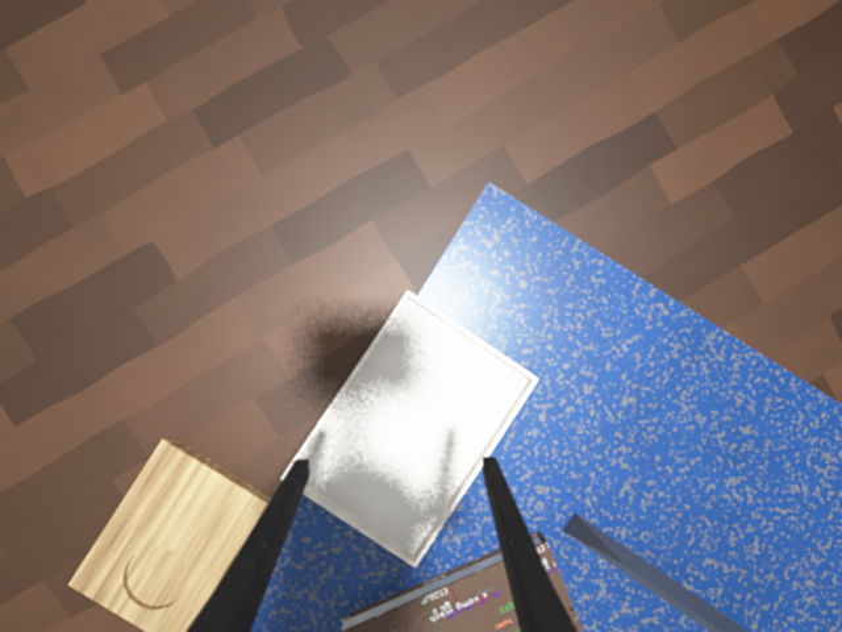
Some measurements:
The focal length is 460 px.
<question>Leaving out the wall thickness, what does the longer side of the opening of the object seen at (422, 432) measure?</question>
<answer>about 11.8 cm</answer>
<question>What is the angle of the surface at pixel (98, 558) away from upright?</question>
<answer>about 90 deg</answer>
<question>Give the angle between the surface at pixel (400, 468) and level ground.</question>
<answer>about 0 deg</answer>
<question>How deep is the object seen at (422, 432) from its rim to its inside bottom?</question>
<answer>about 0.9 cm</answer>
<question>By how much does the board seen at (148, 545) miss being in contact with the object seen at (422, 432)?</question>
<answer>about 1.6 cm</answer>
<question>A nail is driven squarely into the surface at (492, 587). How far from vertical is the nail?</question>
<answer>about 0 deg</answer>
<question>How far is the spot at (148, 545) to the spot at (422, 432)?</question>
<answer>about 15.8 cm</answer>
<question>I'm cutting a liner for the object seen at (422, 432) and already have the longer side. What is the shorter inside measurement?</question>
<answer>about 8.3 cm</answer>
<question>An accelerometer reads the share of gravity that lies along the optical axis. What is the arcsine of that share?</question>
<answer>about 87 deg</answer>
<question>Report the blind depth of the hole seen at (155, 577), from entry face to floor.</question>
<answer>about 0.3 cm</answer>
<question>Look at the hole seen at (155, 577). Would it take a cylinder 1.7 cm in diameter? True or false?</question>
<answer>true</answer>
